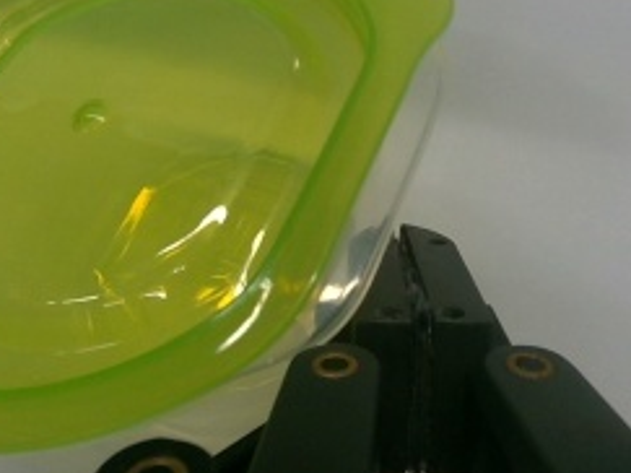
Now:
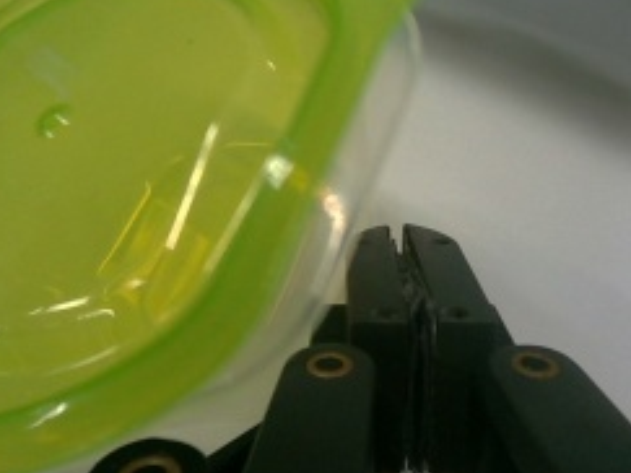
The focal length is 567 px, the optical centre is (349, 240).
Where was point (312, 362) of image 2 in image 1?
on the gripper
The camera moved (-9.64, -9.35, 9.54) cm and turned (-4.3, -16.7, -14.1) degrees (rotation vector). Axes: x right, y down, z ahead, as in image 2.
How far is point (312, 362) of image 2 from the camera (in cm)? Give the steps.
Same point in image 1: it moves with the camera, so can't triangulate
Depth ≈ 7.3 cm
